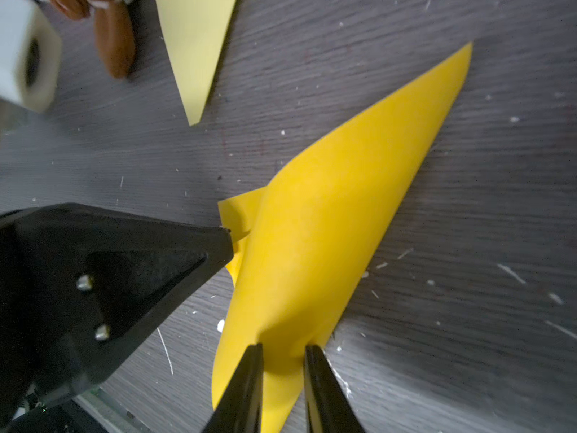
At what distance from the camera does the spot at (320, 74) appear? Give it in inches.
4.4 in
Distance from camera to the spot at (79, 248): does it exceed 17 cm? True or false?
false
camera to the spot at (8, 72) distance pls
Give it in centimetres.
7.5 cm
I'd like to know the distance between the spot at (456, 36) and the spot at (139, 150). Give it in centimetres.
19.9 cm
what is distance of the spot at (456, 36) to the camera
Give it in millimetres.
88 mm
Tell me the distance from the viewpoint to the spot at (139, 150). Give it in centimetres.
18.3 cm
